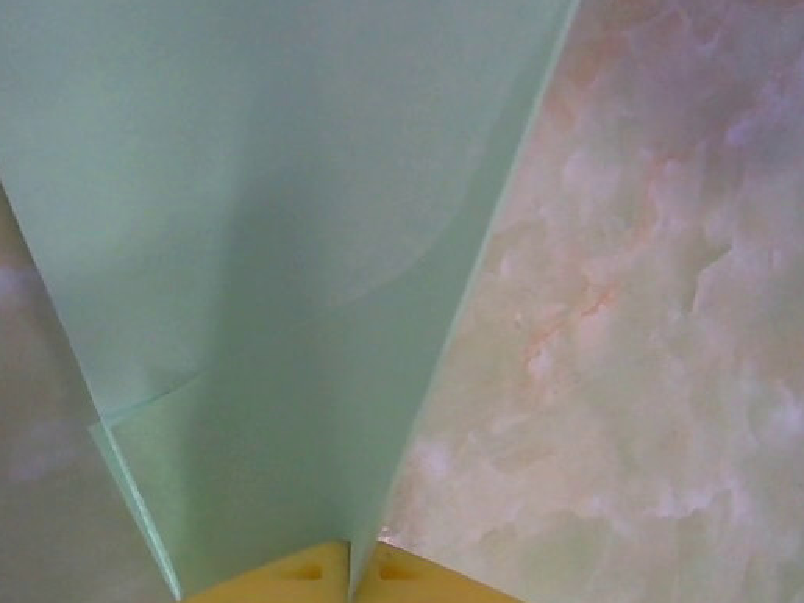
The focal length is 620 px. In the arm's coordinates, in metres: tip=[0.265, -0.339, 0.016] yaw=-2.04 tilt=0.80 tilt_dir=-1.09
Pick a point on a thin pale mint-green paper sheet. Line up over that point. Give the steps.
Thin pale mint-green paper sheet: pixel (252, 164)
Where the gripper would land: (346, 533)
Error right in the image ≈ -0.018 m
Error up in the image ≈ 0.056 m
Image right, in the arm's axes = (cos(yaw), sin(yaw)) = (cos(-2.04), sin(-2.04)) = (-0.452, -0.892)
Image up, in the arm's axes = (-sin(yaw), cos(yaw)) = (0.892, -0.452)
Move = error right * image right + error up * image up = -0.018 * (-0.452, -0.892) + 0.056 * (0.892, -0.452) = (0.058, -0.009) m
Goal = tip + move = (0.265, -0.339) + (0.058, -0.009) = (0.323, -0.348) m
Distance to move = sqrt(0.058^2 + (-0.009)^2) = 0.059 m
Lined up already (within 0.02 m)? 0.059 >= 0.02, so no
